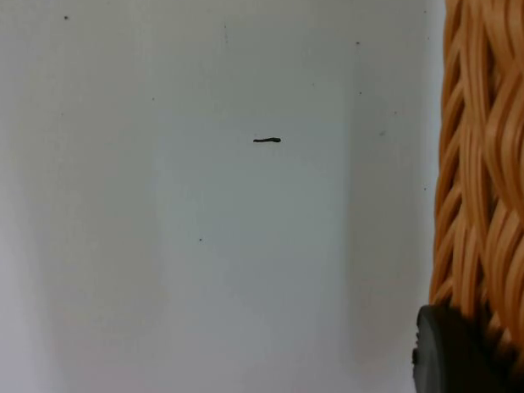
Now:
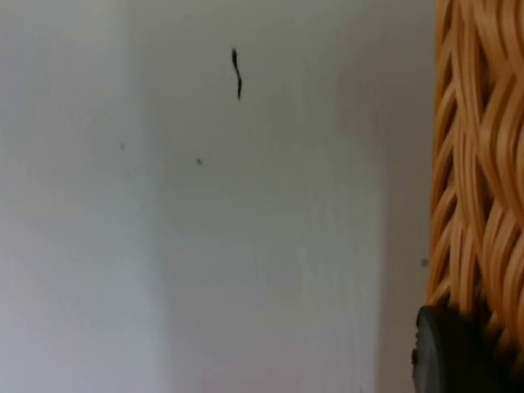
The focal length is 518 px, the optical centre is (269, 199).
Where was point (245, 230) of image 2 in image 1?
[104, 84]
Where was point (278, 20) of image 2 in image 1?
out of view
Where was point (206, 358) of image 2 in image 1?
[65, 189]
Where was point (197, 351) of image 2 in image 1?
[58, 182]
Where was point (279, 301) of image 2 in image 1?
[132, 152]
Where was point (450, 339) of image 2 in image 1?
on the gripper
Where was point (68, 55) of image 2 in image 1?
out of view
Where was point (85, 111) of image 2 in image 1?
out of view
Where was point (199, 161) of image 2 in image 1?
[66, 18]
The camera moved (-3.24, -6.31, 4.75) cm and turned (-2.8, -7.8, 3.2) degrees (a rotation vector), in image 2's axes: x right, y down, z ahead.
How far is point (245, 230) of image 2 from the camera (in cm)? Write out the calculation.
Match in image 1: (104, 84)
Lens distortion: small
Without the rotation = (104, 84) rotated by (2.8, 7.8, -3.2) degrees = (171, 69)
Shift in y = 69 − 230 = -161 px
Pixels from centre = 69 − 199 = -130 px
Depth = (focal length × move down − pixels from centre × move ahead) / shift = (518 × (-6.31) − (-130) × 4.75) / (-161) = (-3268.58 − (-617.5)) / (-161) = -2651.08 / (-161) = 16.5 cm
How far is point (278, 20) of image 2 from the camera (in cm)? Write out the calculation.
Match in image 1: out of view, so can't triangulate
Depth ≈ 15.1 cm
